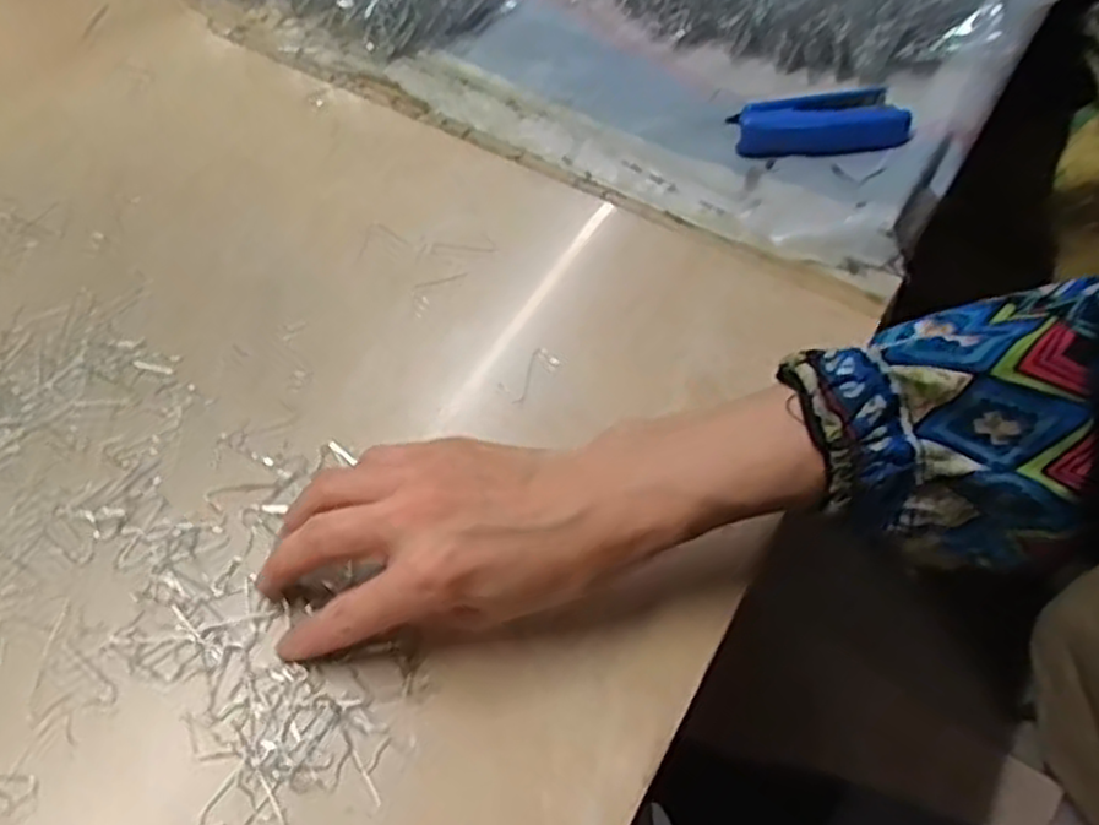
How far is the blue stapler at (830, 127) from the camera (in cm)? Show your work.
Opposite edges: (738, 133), (912, 115)
Physical span ≈ 10.6 cm
Apparent span = √((912 − 738)² + (133 − 115)²) = 175 px
Focal length ≈ 910 px
Distance = focal length × physical span ÷ apparent span = 910 × 10.6 ÷ 175 = 55.1 cm
